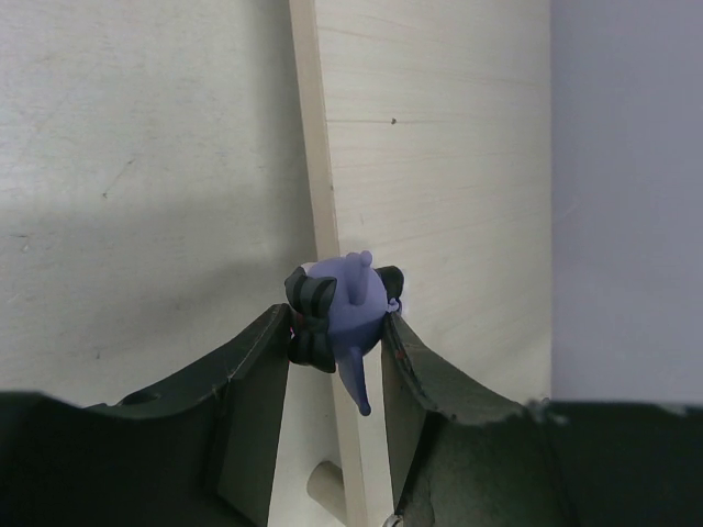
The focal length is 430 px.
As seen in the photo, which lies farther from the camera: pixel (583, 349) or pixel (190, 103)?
pixel (583, 349)

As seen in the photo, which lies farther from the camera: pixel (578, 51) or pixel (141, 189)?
pixel (578, 51)

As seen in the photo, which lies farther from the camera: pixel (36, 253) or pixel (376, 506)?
pixel (376, 506)

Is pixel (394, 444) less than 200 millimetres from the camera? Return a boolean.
true

